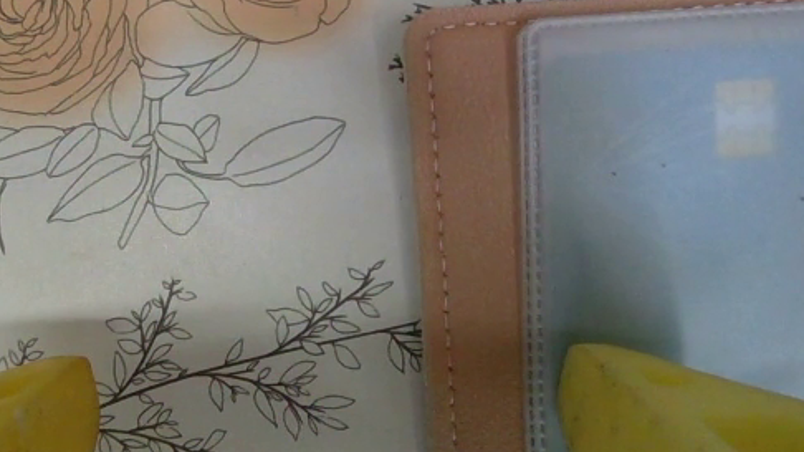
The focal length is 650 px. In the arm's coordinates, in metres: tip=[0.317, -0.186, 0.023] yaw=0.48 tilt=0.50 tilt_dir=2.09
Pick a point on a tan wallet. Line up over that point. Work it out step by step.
Tan wallet: pixel (464, 85)
Spot straight below the gripper: (330, 366)
Error right in the picture: about 0.020 m
Error up in the picture: about 0.043 m
Picture right, in the arm's axes = (cos(yaw), sin(yaw)) = (cos(0.48), sin(0.48)) = (0.887, 0.462)
Picture up, in the arm's axes = (-sin(yaw), cos(yaw)) = (-0.462, 0.887)
Move = error right * picture right + error up * picture up = 0.020 * (0.887, 0.462) + 0.043 * (-0.462, 0.887) = (-0.002, 0.047) m
New position = tip + move = (0.317, -0.186) + (-0.002, 0.047) = (0.315, -0.139) m
Length of the move = sqrt((-0.002)^2 + 0.047^2) = 0.047 m
Lined up to begin with (within 0.02 m)? 0.047 >= 0.02, so no
